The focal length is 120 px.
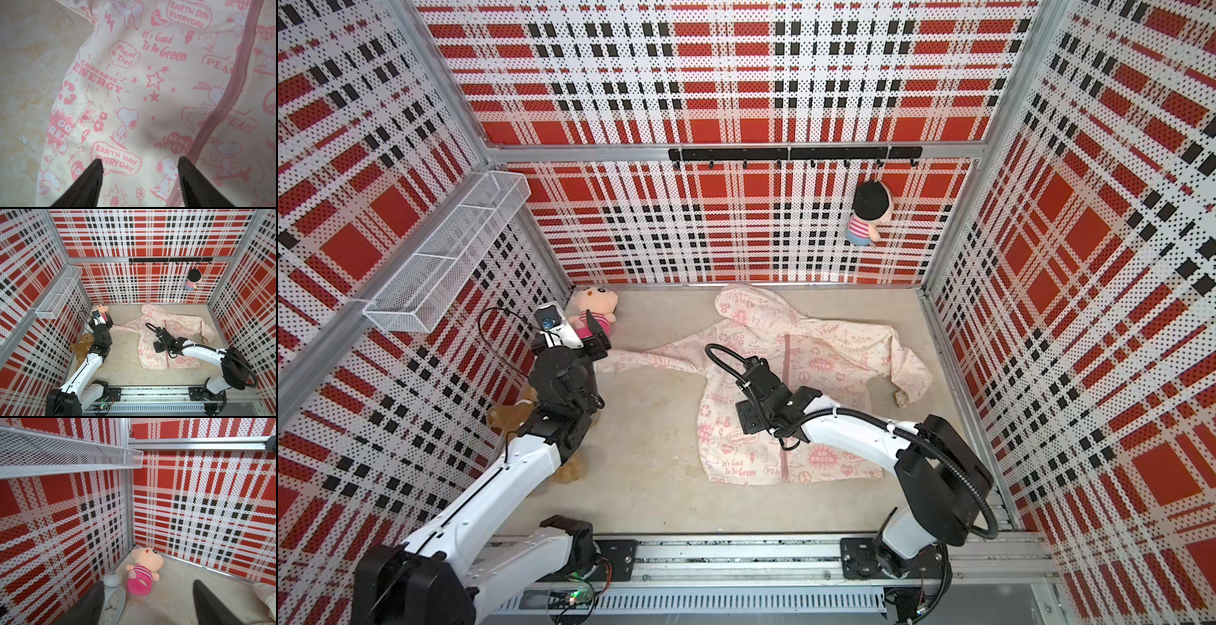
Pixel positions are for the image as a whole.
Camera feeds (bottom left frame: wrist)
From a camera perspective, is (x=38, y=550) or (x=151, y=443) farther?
(x=151, y=443)

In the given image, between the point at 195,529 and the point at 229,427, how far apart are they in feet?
1.14

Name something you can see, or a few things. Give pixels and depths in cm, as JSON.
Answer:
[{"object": "plush doll", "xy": [141, 576], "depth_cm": 38.6}]

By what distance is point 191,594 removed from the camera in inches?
15.67

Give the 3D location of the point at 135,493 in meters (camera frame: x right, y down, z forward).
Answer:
(-0.008, -0.127, 0.550)

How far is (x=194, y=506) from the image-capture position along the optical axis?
45.8cm

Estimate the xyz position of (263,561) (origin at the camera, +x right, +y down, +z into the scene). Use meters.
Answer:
(0.503, 0.149, 0.423)

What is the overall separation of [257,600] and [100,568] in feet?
1.93

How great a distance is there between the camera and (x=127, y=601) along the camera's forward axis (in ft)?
1.28

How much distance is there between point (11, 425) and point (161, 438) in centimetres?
38.3

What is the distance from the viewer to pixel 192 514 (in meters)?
0.48

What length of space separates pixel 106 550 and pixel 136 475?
1.090 feet

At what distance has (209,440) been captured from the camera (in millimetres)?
331

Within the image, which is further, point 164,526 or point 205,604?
point 164,526

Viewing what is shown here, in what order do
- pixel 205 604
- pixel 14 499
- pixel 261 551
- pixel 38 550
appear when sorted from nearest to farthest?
pixel 205 604 → pixel 14 499 → pixel 38 550 → pixel 261 551

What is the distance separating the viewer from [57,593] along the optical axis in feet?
1.16

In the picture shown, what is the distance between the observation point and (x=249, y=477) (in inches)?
13.56

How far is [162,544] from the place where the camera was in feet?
2.00
